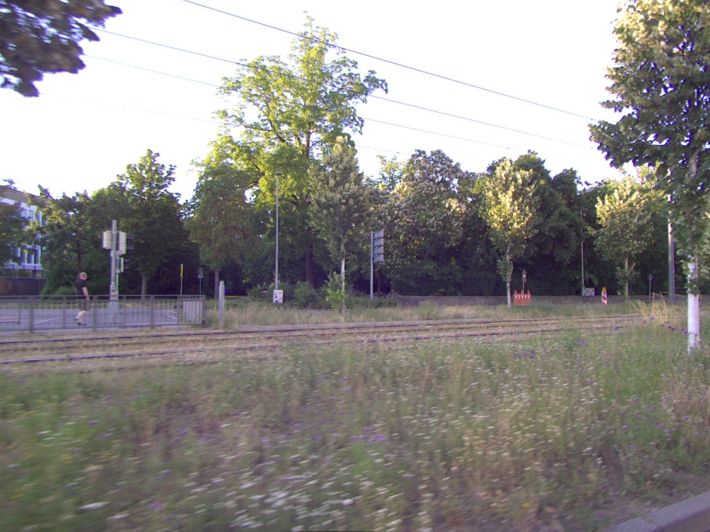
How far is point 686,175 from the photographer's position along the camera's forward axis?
25.6 ft

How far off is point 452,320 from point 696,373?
10.3m

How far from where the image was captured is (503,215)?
22804mm

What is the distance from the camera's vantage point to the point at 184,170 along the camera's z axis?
3620 centimetres

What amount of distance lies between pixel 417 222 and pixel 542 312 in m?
15.4

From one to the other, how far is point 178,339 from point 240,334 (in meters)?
1.78

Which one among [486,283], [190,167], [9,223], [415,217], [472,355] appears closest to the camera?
[472,355]

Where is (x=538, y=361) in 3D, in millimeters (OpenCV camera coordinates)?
(2591, 1302, 6294)

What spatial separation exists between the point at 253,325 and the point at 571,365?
9.35 meters

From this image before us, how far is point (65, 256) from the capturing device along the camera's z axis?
3302cm

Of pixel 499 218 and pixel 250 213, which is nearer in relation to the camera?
pixel 499 218

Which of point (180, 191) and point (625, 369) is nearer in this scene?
point (625, 369)

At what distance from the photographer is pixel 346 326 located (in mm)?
13715

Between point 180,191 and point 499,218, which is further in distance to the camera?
point 180,191

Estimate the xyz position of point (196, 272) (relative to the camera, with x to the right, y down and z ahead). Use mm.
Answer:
(-13495, 537, 36607)

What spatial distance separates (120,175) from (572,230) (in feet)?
127

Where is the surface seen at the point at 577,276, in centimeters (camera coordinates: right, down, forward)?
(2213, 101, 4466)

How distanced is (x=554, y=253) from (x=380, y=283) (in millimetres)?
28007

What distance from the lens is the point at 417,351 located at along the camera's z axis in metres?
6.97

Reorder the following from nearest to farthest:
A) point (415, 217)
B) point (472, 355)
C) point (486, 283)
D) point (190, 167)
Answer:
point (472, 355) → point (415, 217) → point (190, 167) → point (486, 283)

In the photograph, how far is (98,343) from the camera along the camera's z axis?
9270 mm

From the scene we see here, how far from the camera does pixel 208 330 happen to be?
1190 centimetres

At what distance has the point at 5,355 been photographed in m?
7.64
